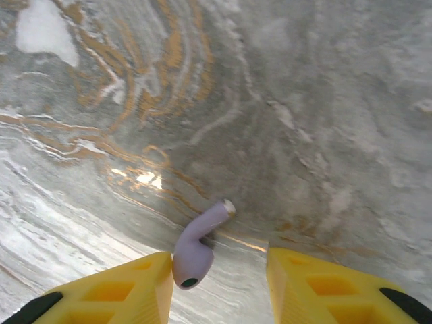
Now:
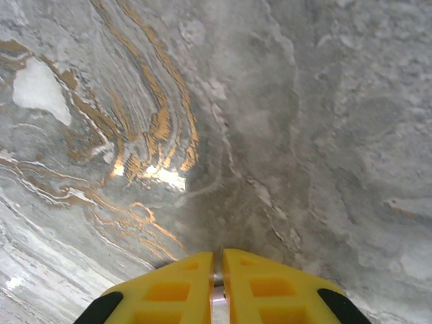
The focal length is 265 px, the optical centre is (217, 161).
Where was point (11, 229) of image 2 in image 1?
[19, 198]
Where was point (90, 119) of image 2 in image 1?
[97, 56]
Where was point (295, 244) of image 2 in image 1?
[322, 171]
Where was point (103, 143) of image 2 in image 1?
[112, 81]
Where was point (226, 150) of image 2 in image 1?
[242, 69]
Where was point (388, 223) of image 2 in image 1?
[421, 130]
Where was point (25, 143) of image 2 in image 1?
[30, 94]
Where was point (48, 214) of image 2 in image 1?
[56, 174]
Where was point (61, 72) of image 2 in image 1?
[65, 6]
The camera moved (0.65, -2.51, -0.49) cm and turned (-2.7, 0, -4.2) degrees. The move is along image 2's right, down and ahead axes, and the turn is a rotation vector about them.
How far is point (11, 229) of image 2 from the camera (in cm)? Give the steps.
Match in image 1: (19, 198)
Lens distortion: small
Corrected for the turn = (19, 198) rotated by (2.7, 0, 4.2) degrees = (18, 171)
Shift in y = 171 - 229 = -58 px
Pixels from centre = 171 - 161 = 10 px
Depth = (focal length * move down - pixels from centre * move ahead) / shift = (265 * (-2.51) - 10 * (-0.49)) / (-58) = (-665.15 - (-4.9)) / (-58) = -660.25 / (-58) = 11.4 cm
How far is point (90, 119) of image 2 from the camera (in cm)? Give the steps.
Match in image 1: (97, 56)
Lens distortion: small
Corrected for the turn = (97, 56) rotated by (2.7, 0, 4.2) degrees = (103, 33)
Shift in y = 33 - 119 = -86 px
Pixels from centre = 33 - 161 = -128 px
Depth = (focal length * move down - pixels from centre * move ahead) / shift = (265 * (-2.51) - (-128) * (-0.49)) / (-86) = (-665.15 - 62.72) / (-86) = -727.87 / (-86) = 8.5 cm
